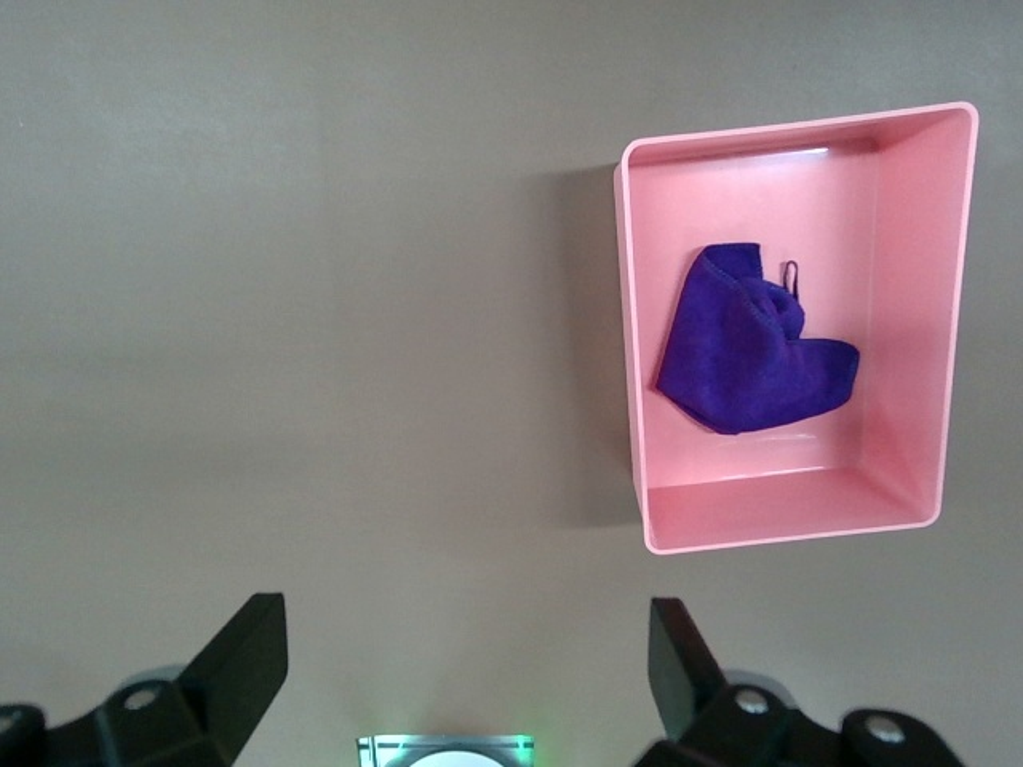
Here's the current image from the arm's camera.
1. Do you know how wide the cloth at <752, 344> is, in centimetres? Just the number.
16.4
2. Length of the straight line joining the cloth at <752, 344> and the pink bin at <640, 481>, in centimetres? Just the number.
15.2
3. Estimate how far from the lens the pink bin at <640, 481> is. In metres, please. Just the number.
0.496
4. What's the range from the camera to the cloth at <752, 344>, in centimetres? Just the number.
52.1
